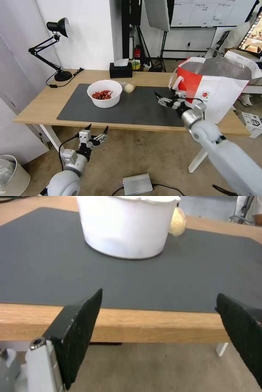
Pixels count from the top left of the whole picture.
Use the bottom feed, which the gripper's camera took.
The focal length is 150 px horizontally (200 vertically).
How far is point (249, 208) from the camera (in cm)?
194.5
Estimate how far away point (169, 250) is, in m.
0.379
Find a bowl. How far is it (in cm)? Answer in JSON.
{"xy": [126, 220], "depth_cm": 26.3}
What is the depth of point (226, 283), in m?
0.305
